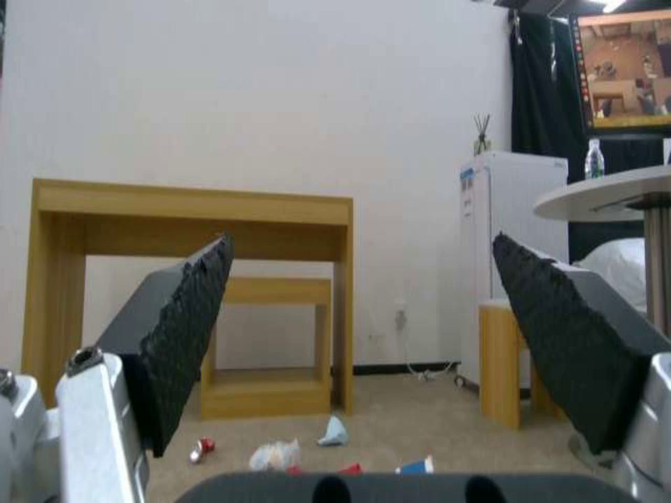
Compare pixel x=349, y=78 with pixel x=207, y=213: which one is closer to the camera?
a) pixel x=349, y=78 b) pixel x=207, y=213
=> b
How far from the camera would you say pixel x=386, y=113 is?
a) 137 cm b) 403 cm c) 235 cm d) 80 cm
=> c
depth of pixel x=375, y=81
a) 109 cm b) 235 cm c) 50 cm d) 23 cm
=> b
Compared with pixel x=358, y=434, is pixel x=114, y=63 closer to the camera?
a) No b) Yes
=> a
How far is pixel x=112, y=98 from where the picture was taken?
a) 138 cm b) 202 cm
=> b
Tell me how far it is between pixel x=112, y=98 and pixel x=375, y=81.
a) 168 cm b) 111 cm
=> a
